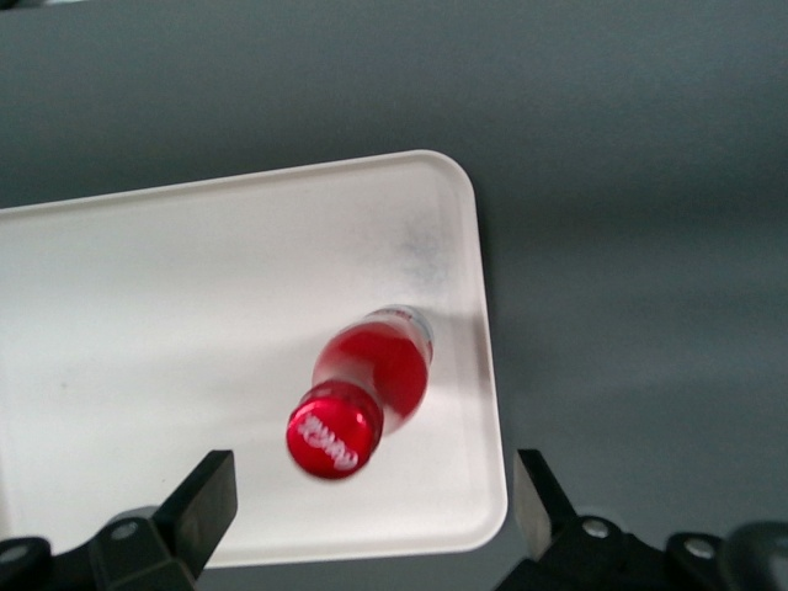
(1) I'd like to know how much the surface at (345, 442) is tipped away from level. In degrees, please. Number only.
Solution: 15
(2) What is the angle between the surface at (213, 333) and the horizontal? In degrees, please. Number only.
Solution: 0
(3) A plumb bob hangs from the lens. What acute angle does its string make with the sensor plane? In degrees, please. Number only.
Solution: 85
